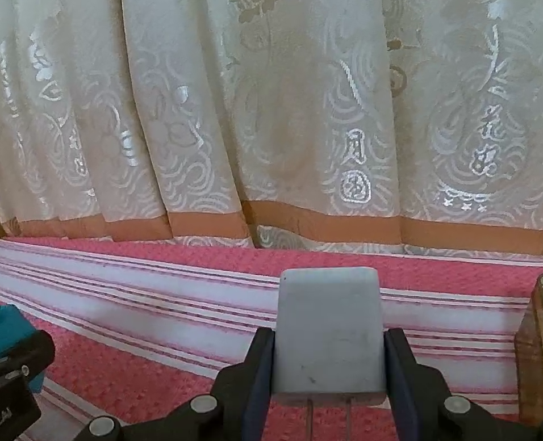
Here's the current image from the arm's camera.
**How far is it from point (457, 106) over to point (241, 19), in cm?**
21.1 centimetres.

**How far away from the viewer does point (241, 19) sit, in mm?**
291 millimetres.

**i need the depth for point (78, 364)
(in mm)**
221 millimetres.

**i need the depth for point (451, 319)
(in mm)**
226 millimetres.

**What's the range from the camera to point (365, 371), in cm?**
9.6 centimetres.

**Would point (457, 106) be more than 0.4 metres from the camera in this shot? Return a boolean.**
False

